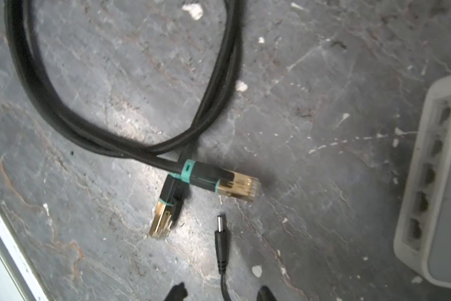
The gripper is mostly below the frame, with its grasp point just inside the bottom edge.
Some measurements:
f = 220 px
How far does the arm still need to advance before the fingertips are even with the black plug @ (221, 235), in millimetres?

46mm

